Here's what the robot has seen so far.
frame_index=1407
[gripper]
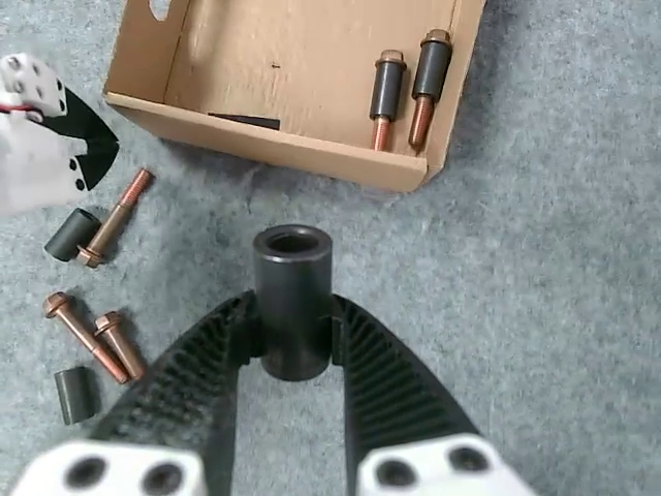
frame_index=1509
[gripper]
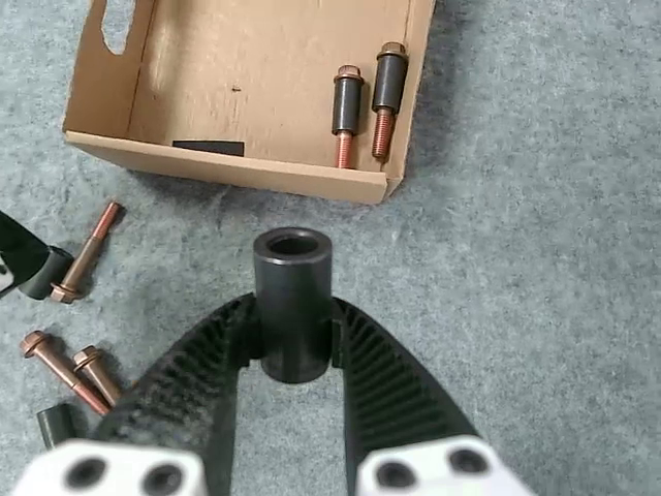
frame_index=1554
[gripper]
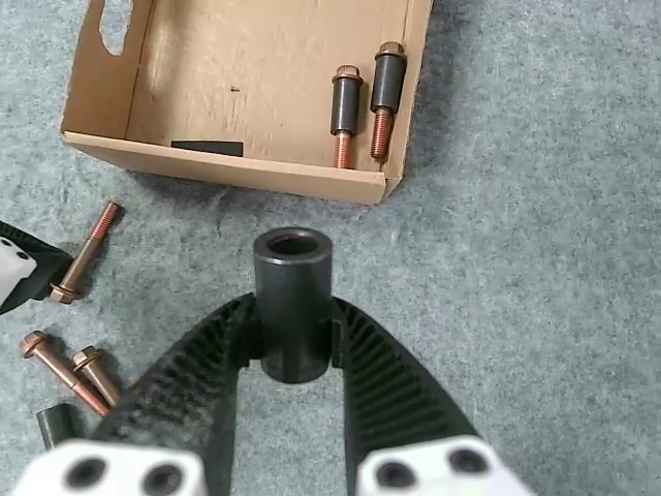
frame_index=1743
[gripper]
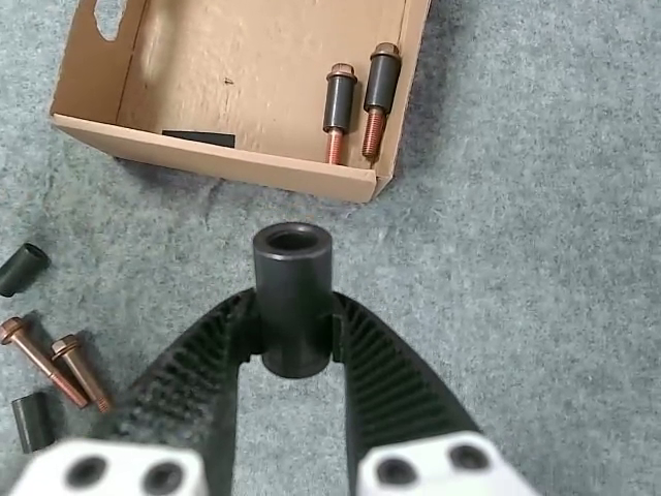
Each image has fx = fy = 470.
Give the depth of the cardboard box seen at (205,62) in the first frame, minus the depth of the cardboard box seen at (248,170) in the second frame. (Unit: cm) 6.9 cm
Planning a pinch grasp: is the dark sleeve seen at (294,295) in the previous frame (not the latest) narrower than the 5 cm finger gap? yes
